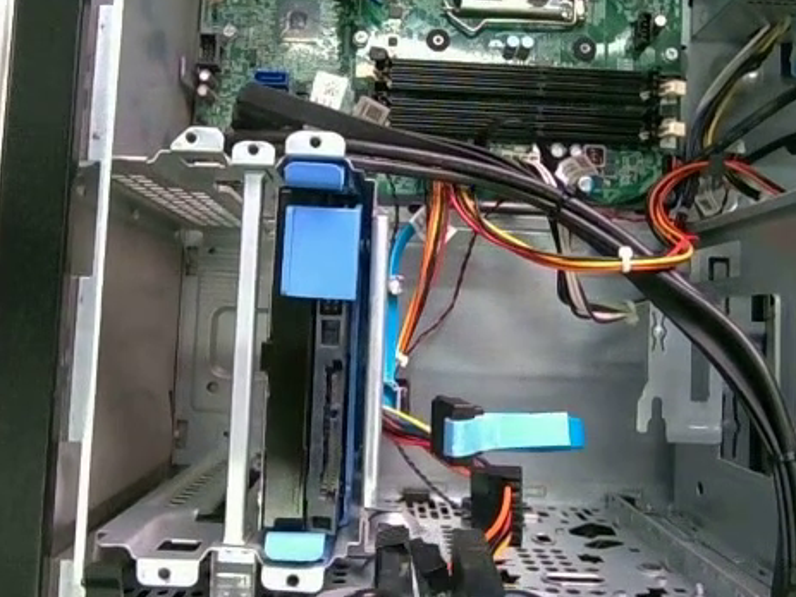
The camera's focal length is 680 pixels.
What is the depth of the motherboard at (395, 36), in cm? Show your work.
Real size: about 24.3 cm
Edges: (202, 36), (683, 36)
Size in the image = 683 - 202 = 481 px
Distance = focal length * real size / size in the image = 680 * 24.3 / 481 = 34.4 cm
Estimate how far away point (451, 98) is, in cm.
33.7
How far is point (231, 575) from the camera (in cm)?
19.0
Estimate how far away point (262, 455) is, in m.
0.196
